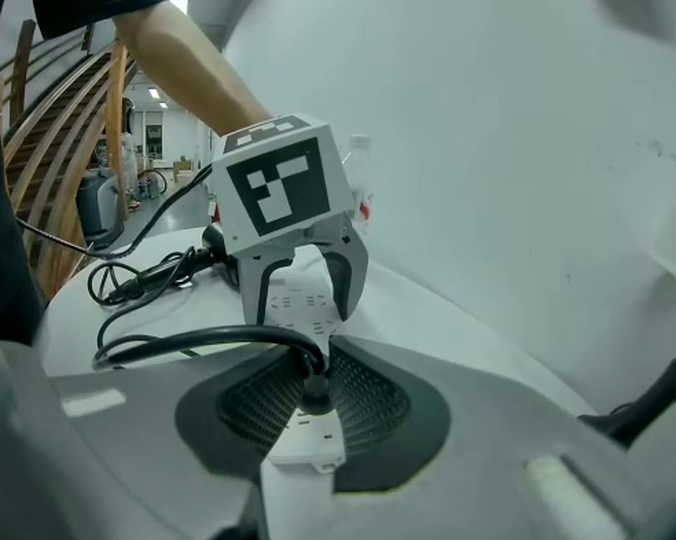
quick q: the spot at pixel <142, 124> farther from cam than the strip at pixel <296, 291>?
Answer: yes
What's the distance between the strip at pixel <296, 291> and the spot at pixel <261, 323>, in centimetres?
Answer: The distance separating the strip at pixel <296, 291> and the spot at pixel <261, 323> is roughly 6.8 cm.
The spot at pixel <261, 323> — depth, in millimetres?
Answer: In this image, the depth of the spot at pixel <261, 323> is roughly 205 mm.
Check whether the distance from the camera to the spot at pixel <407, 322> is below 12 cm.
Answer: no
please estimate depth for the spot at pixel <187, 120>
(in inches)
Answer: The distance from the camera to the spot at pixel <187, 120> is 129.5 in.
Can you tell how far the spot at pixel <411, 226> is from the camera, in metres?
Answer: The spot at pixel <411, 226> lies at roughly 0.363 m from the camera.
